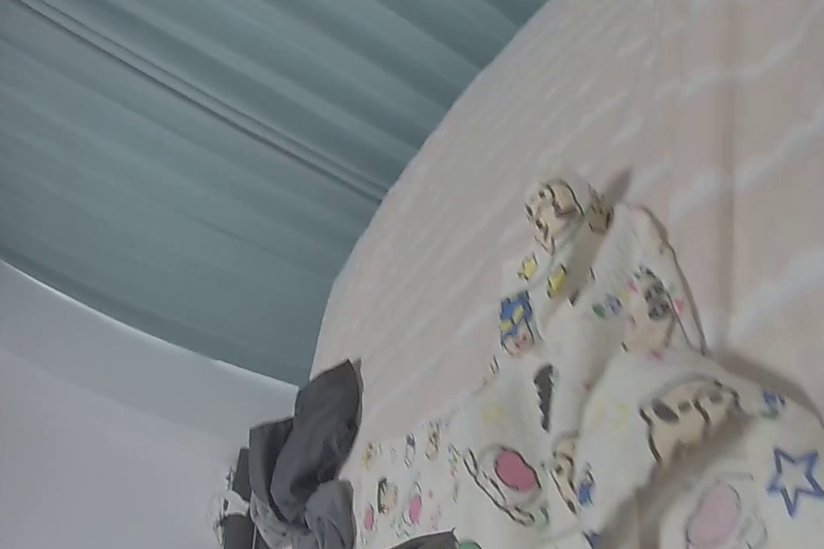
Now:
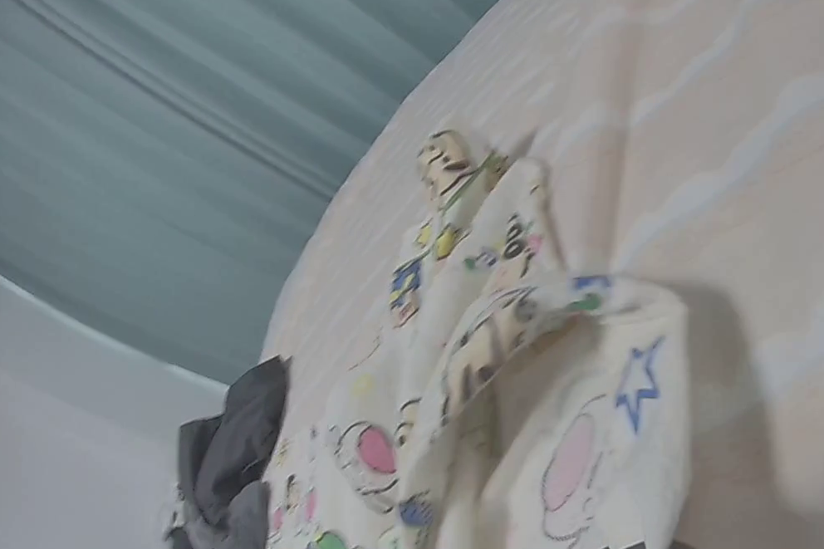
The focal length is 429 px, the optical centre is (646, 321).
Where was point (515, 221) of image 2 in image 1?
[651, 281]
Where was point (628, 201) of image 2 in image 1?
[751, 267]
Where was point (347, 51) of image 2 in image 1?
[386, 53]
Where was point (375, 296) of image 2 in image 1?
[466, 315]
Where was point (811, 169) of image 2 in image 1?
out of view
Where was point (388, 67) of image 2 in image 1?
[419, 65]
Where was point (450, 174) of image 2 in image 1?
[561, 219]
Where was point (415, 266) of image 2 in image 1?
[523, 298]
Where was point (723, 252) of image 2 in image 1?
out of view
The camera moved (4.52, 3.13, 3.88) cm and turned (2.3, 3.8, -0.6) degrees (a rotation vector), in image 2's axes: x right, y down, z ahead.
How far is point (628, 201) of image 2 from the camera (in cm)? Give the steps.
In image 1: (751, 267)
Lens distortion: small
With the camera's turn undone = (751, 267) rotated by (-2.3, -3.8, 0.6) degrees = (721, 286)
Shift in x = 721 - 628 = 93 px
Pixels from centre = 721 - 646 = 75 px
Depth = (focal length * move right - pixels from centre * move ahead) / shift = (429 * 4.52 - 75 * 3.88) / 93 = (1939.08 - 291) / 93 = 1648.08 / 93 = 17.7 cm
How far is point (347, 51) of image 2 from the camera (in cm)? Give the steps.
In image 1: (386, 53)
Lens distortion: too large to triangulate
Depth by eye: about 102.7 cm
